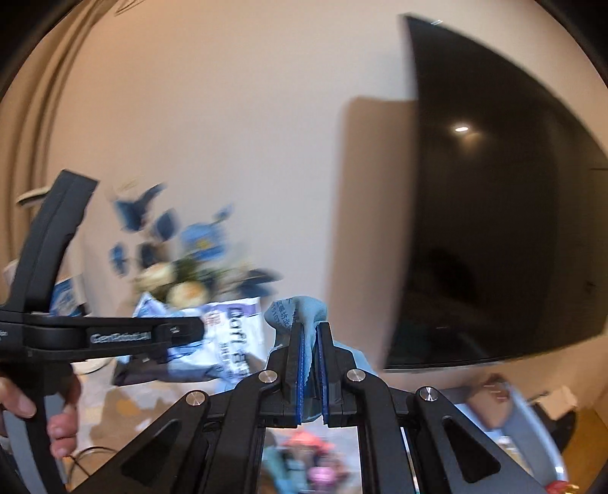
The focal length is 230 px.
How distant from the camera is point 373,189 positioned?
33.2 cm

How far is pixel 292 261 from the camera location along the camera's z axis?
0.37 m

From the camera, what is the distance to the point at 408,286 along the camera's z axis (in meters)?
0.26

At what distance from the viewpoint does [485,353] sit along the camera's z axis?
27.3 cm

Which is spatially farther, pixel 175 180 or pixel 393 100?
pixel 175 180

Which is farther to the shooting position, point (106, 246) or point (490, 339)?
point (106, 246)

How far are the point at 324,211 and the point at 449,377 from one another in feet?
1.46

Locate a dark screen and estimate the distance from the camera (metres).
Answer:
(494, 228), 0.231 metres

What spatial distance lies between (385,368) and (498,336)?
19.8 centimetres

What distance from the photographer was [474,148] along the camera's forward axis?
0.696 feet

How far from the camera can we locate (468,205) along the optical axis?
23.0 centimetres

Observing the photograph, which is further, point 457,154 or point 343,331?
point 343,331

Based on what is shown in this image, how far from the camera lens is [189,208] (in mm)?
355

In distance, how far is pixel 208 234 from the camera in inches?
14.35

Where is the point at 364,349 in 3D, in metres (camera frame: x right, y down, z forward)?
(0.107, 0.147, 0.404)

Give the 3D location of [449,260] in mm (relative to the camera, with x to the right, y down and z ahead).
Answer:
(175, -10, 248)

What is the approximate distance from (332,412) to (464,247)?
267mm

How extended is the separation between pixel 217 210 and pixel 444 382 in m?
0.58

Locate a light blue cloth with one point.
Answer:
(300,315)
